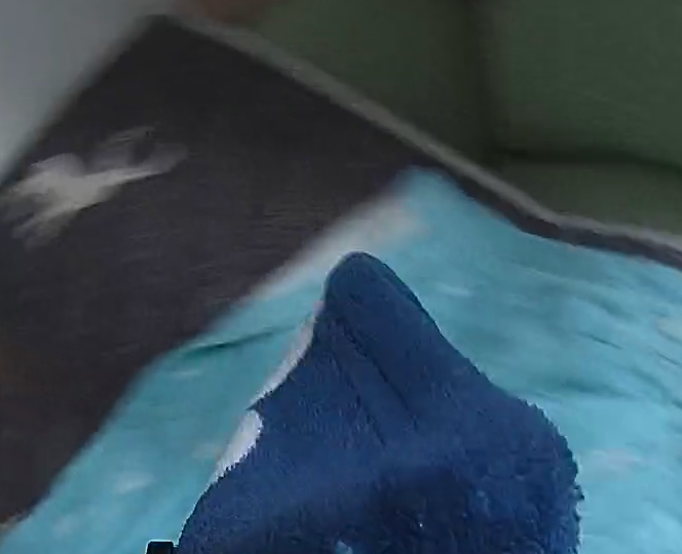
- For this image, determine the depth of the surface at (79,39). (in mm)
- 1005 mm
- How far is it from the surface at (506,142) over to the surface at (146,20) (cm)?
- 61 cm
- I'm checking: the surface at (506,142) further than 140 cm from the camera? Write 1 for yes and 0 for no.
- 0
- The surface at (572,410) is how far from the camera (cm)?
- 41 cm
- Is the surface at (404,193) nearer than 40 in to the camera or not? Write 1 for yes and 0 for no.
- 1
